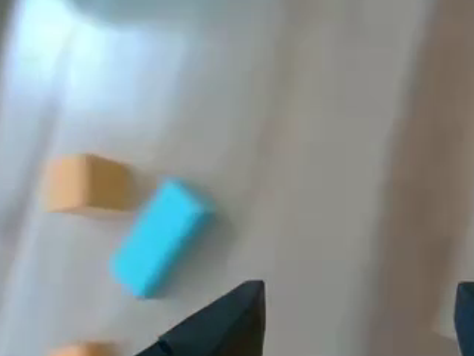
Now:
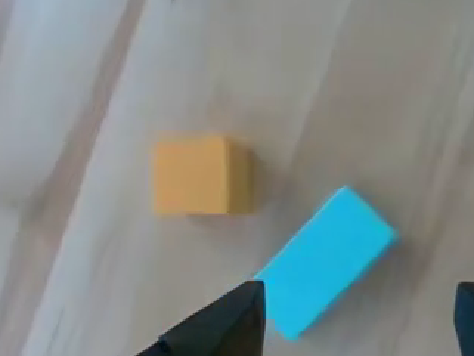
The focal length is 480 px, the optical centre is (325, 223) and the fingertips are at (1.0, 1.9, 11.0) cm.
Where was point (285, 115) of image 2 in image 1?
[144, 135]
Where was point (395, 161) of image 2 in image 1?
[215, 160]
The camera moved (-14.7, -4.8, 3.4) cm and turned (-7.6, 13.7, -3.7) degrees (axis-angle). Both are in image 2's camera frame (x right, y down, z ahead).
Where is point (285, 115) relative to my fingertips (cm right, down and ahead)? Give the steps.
In image 1: (144, 135)
Lens distortion: small
With the camera's turn undone = (144, 135) rotated by (7.6, -13.7, 3.7) degrees = (-4, 32)
Disparity in x = -4 − 285 = -289 px
Pixels from centre = -4 − 325 = -329 px
Depth = (focal length × move right − pixels from centre × move ahead) ÷ disparity = (480 × (-14.7) − (-329) × 3.4) ÷ (-289) = (-7056 − (-1118.6)) ÷ (-289) = -5937.4 ÷ (-289) = 20.5 cm
Right of the camera = (x − centre x) × depth ÷ focal length = (285 − 325) × 20.5 ÷ 480 = -1.7 cm
Down from the camera = (y − centre y) × depth ÷ focal length = (115 − 223) × 20.5 ÷ 480 = -4.6 cm
From the fingertips = (right, down, depth) − fingertips = (-1.7, -4.6, 20.5) − (1.0, 1.9, 11.0) = (-2.7, -6.5, 9.5) cm
If I closed now, would that point be between the fingertips? no
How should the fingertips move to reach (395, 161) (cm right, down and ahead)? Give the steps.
In image 1: (215, 160)
Lens distortion: small
With the camera's turn undone = (215, 160) rotated by (7.6, -13.7, 3.7) degrees = (86, 73)
Disparity in x = 86 − 395 = -309 px
Pixels from centre = 86 − 325 = -239 px
Depth = (focal length × move right − pixels from centre × move ahead) ÷ disparity = (480 × (-14.7) − (-239) × 3.4) ÷ (-309) = (-7056 − (-812.6)) ÷ (-309) = -6243.4 ÷ (-309) = 20.2 cm
Right of the camera = (x − centre x) × depth ÷ focal length = (395 − 325) × 20.2 ÷ 480 = 2.9 cm
Down from the camera = (y − centre y) × depth ÷ focal length = (161 − 223) × 20.2 ÷ 480 = -2.6 cm
From the fingertips = (right, down, depth) − fingertips = (2.9, -2.6, 20.2) − (1.0, 1.9, 11.0) = (1.9, -4.5, 9.2) cm
If I closed now, would that point be between the fingertips? no
